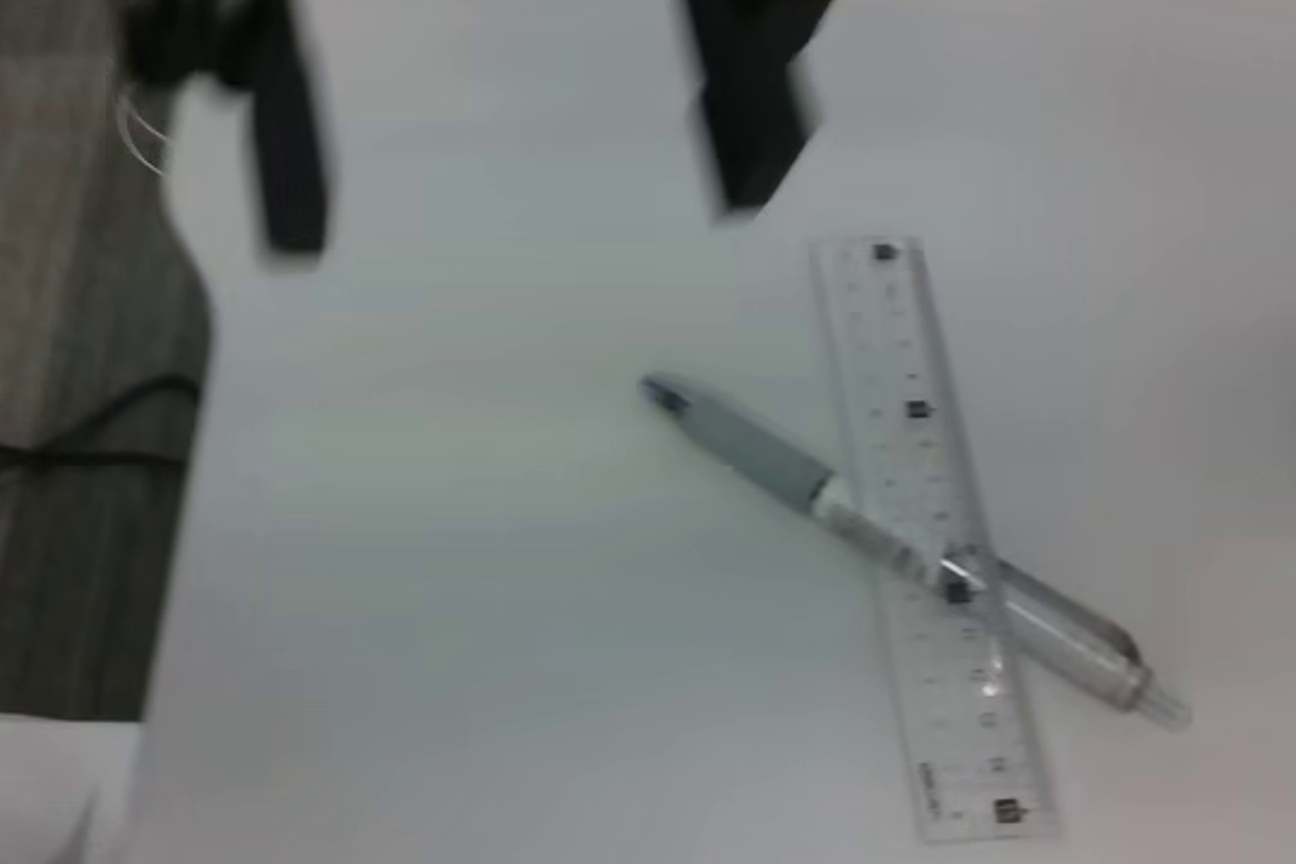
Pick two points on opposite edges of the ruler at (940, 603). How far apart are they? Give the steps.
Real size ≈ 15.4 cm
Edge pixels: (863, 242), (991, 838)
Apparent size = √((991 − 863)² + (838 − 242)²) = 610 px
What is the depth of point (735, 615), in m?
0.343
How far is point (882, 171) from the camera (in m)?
0.393
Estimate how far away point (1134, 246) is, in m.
0.375
